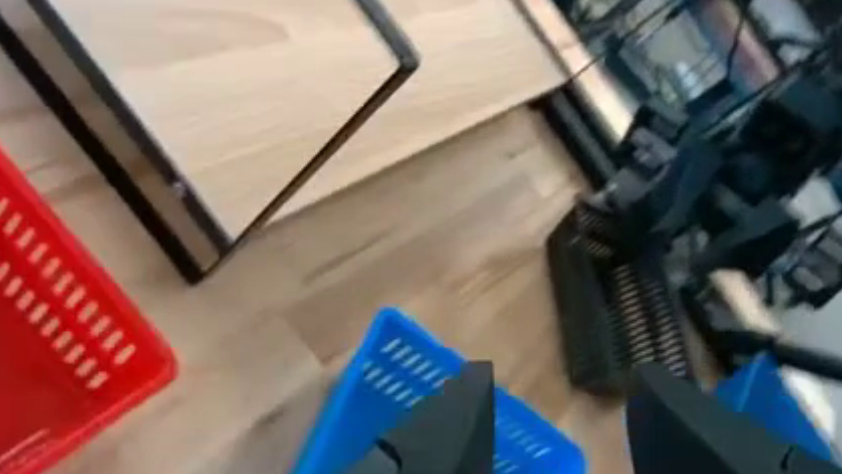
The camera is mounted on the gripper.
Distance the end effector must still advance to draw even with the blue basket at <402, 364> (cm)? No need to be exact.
22 cm.
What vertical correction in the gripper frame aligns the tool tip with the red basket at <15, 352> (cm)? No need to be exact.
Down: 6 cm.
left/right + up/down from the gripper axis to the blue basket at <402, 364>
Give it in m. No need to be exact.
Left: 0.07 m; down: 0.11 m.
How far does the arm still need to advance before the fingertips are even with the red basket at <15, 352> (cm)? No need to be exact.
14 cm.
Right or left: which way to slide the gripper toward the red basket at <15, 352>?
Left.
